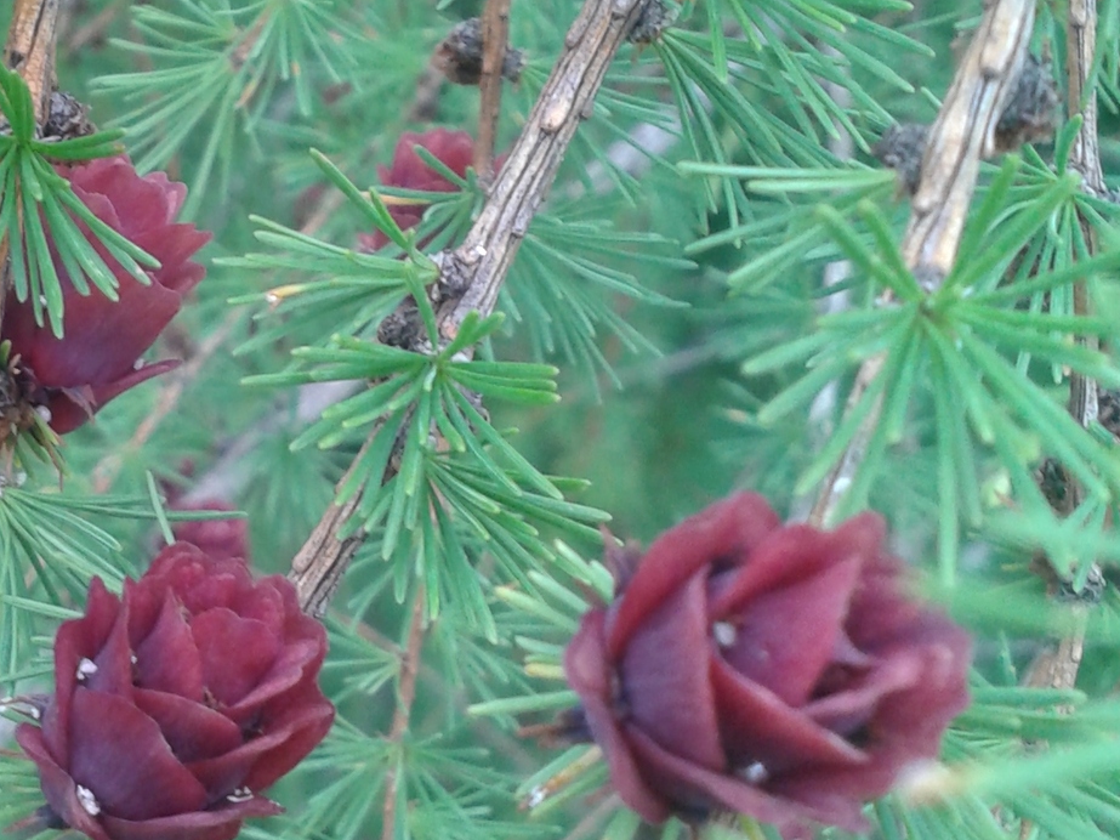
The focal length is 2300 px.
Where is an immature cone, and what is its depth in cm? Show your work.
Position in the image: (766, 671)
Endpoints: (569, 677), (962, 662)
Apparent size = sqrt((962 - 569)**2 + (677 - 662)**2) = 393 px
Physical size ~ 2.5 cm
Depth = focal length * physical size / apparent size = 2300 * 2.5 / 393 = 14.6 cm
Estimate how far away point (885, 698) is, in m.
0.146
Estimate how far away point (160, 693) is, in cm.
17.5
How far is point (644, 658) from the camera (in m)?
0.147
